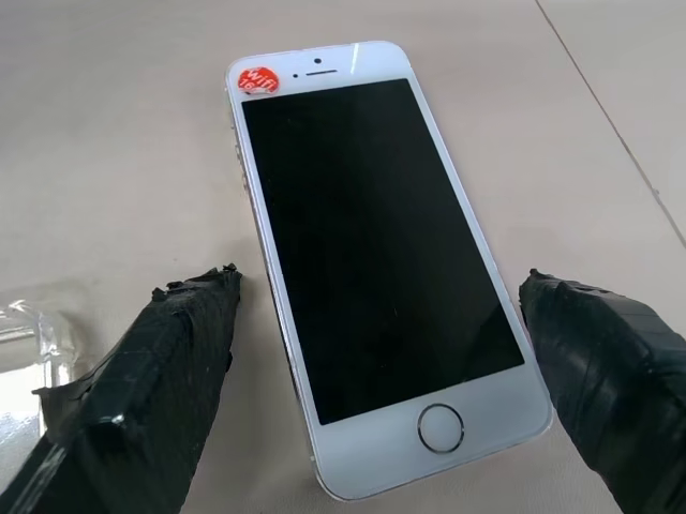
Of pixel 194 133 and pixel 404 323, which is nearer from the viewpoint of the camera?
pixel 404 323

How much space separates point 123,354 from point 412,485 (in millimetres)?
66

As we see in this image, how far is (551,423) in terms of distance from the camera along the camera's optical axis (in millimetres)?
97

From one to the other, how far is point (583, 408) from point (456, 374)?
2.9cm

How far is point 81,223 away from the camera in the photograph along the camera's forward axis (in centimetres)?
11.1

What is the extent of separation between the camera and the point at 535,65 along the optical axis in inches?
5.69

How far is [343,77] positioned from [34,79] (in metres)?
0.094

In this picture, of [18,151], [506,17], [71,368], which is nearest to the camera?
[71,368]

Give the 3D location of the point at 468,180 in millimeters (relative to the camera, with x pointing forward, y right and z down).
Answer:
(123, 38, -22)

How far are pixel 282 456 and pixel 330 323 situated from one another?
1.22 inches

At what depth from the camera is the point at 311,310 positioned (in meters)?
0.099

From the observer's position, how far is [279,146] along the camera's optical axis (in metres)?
0.114

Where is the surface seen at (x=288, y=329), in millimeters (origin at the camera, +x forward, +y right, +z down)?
(97, -11, 17)

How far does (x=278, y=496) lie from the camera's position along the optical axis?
0.089 meters

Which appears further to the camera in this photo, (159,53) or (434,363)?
(159,53)

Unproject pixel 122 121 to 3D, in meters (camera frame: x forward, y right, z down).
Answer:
(0.124, -0.063, -0.040)

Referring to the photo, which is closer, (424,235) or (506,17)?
(424,235)

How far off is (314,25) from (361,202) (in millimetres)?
74

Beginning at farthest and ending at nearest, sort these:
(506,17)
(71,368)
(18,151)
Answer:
(506,17)
(18,151)
(71,368)

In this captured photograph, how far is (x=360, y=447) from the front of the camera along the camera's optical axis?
0.294 feet

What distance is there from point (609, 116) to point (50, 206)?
0.566ft

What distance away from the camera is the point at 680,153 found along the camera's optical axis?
0.135 metres

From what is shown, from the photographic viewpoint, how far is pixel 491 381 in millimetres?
98
